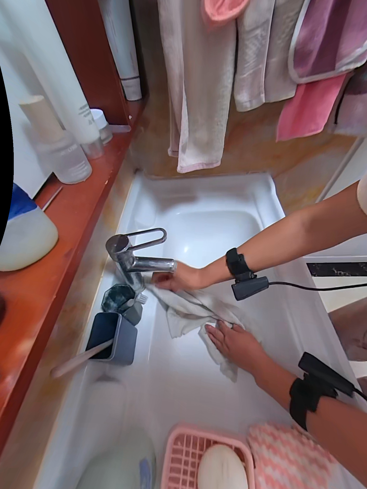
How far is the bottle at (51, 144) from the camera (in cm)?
21.0
